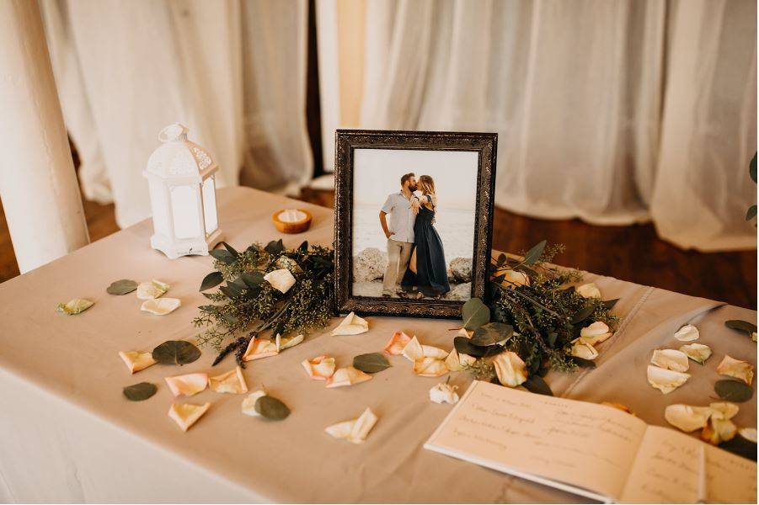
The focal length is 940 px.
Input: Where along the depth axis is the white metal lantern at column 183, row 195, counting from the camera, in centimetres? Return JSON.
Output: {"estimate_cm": 174.2}
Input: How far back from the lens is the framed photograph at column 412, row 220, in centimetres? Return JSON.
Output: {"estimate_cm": 151.4}
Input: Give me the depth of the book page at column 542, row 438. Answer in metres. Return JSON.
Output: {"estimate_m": 1.278}
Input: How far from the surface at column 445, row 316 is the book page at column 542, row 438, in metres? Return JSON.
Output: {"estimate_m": 0.339}
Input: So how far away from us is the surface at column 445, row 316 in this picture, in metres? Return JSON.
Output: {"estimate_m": 1.561}
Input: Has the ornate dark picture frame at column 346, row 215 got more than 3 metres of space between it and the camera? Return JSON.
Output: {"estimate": false}
